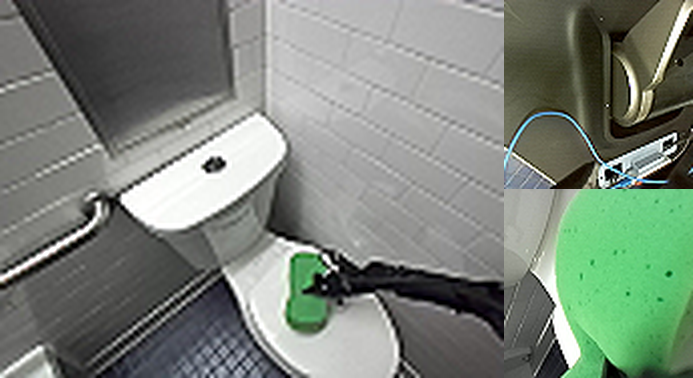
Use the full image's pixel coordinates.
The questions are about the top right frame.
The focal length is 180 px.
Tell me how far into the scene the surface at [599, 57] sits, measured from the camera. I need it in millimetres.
253
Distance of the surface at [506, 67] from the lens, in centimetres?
23.7
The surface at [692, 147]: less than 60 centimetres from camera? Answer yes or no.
No
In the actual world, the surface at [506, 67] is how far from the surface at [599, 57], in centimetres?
11.7
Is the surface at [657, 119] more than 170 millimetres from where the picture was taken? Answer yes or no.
Yes
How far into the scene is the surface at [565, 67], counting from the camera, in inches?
10.6
